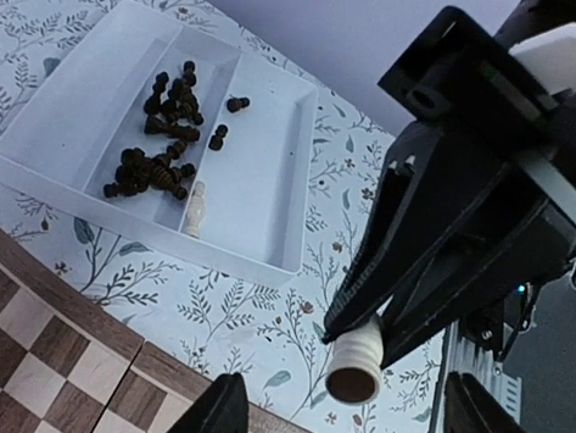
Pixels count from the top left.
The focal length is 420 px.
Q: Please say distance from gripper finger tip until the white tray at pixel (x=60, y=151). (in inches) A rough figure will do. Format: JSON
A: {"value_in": 13}
